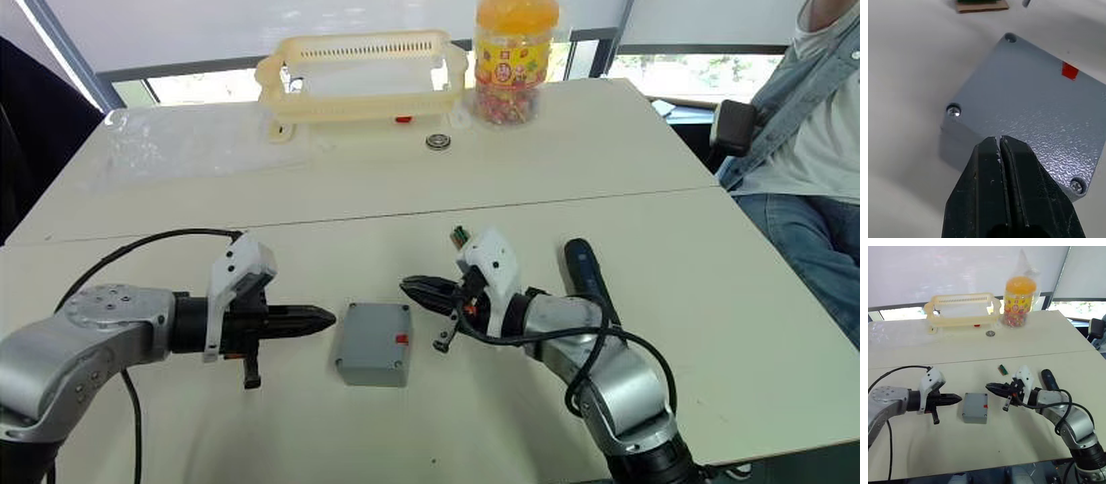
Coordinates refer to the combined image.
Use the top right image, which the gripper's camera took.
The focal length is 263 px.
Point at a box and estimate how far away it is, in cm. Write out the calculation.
Position in the image: (956, 144)
Opposite edges: (957, 91), (1103, 148)
Apparent size = √((1103 − 957)² + (148 − 91)²) = 157 px
Actual size ≈ 7.1 cm
Depth = focal length × actual size / apparent size = 263 × 7.1 / 157 = 11.9 cm
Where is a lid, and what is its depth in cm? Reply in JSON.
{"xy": [1039, 107], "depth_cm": 12.4}
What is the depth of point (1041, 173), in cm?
6.8
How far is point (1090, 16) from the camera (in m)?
0.234
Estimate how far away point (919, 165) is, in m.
0.137
